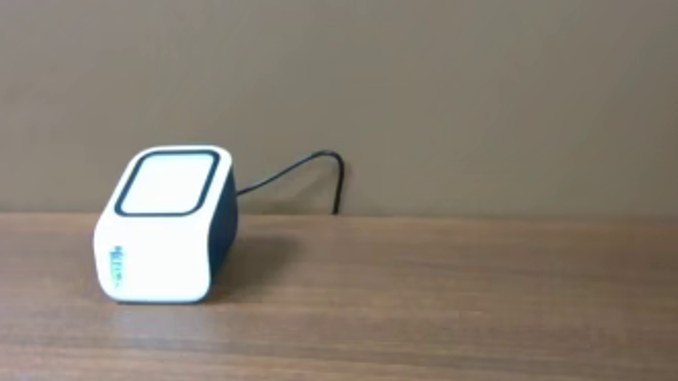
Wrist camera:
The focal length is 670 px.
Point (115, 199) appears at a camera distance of 53 cm.
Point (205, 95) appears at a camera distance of 63 cm.
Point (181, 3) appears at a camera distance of 60 cm.
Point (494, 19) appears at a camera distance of 56 cm.
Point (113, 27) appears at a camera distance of 63 cm.
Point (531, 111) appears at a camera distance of 58 cm.
